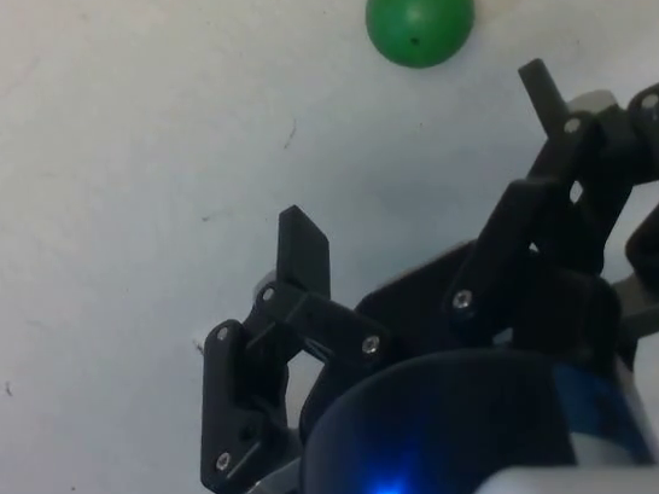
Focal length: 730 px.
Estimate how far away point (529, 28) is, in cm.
32.8
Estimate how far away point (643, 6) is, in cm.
31.9
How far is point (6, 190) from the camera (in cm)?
40.8
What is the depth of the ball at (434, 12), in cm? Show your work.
Physical size ≈ 4.4 cm
Edge pixels: (366, 12), (474, 12)
Size in the image = 474 - 366 = 108 px
Distance from the camera = focal length * physical size / size in the image = 730 * 4.4 / 108 = 29.7 cm
